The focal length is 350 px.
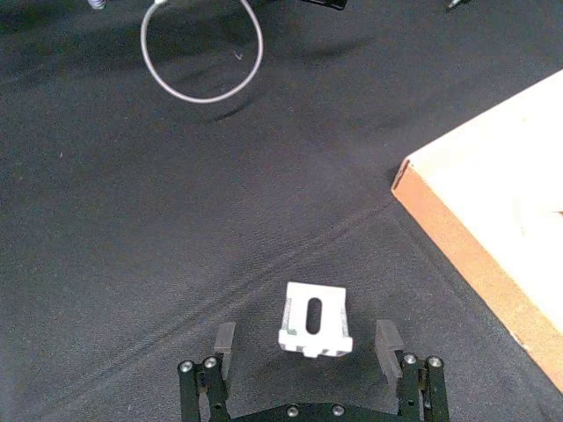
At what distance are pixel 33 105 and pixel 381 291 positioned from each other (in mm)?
310

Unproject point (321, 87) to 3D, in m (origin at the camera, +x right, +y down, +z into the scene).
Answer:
(0.034, -0.104, 0.289)

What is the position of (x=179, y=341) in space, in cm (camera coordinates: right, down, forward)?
(-6.0, 7.7, 20.4)

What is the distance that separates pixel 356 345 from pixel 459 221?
0.301ft

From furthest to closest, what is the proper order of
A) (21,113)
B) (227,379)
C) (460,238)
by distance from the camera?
(21,113) → (460,238) → (227,379)

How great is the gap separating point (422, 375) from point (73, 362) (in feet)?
0.621

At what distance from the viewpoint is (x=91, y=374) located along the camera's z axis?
0.196m

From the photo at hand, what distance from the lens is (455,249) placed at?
0.687ft

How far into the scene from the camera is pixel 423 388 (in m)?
0.128

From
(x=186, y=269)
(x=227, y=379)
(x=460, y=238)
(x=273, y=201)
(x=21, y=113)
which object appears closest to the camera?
(x=227, y=379)

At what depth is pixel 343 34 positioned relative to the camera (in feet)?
1.038

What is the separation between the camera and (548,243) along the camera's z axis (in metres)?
0.224

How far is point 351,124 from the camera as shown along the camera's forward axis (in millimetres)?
271

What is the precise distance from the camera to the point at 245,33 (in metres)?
0.318

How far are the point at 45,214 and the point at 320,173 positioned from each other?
0.197 meters

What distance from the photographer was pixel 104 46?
315 mm

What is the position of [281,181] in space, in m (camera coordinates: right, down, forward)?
(0.000, -0.022, 0.250)

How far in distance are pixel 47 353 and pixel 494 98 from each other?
0.369 meters

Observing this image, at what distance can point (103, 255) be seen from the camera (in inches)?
8.96

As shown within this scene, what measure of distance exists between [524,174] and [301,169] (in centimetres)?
16.1

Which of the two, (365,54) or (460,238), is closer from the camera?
(460,238)

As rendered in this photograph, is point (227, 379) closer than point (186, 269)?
Yes

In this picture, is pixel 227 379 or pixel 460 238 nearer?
pixel 227 379
